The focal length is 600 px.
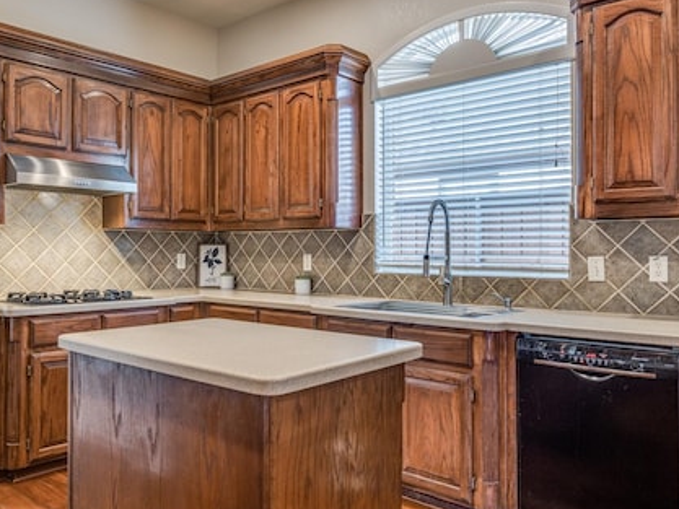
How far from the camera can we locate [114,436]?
1.72 metres

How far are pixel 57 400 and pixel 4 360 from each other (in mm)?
364

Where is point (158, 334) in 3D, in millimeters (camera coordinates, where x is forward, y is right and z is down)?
(1932, -598, 263)

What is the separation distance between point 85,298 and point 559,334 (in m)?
2.58

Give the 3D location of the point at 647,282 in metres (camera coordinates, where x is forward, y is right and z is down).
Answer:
(2.82, 1.40, 0.13)

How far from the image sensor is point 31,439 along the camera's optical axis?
10.1ft

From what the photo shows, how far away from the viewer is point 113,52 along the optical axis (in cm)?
409

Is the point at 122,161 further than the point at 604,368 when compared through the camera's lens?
Yes

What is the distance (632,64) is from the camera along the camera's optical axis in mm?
2557

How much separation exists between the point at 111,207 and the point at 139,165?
1.14 ft

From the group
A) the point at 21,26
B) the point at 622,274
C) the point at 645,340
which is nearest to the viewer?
the point at 645,340

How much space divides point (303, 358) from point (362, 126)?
2.57m

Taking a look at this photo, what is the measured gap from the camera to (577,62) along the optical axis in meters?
2.73

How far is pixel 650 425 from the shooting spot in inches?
90.1

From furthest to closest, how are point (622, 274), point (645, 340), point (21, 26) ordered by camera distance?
point (21, 26)
point (622, 274)
point (645, 340)

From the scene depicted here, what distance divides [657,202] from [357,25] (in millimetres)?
2242

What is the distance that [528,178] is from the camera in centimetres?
321

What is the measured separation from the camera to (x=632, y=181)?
2.57 metres

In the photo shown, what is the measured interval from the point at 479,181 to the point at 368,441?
2085mm

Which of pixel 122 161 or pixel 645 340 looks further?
pixel 122 161

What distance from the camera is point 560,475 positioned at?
2.50 metres

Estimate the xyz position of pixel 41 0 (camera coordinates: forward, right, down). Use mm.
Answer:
(3723, -1937, -1650)

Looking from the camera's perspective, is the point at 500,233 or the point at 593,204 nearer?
the point at 593,204
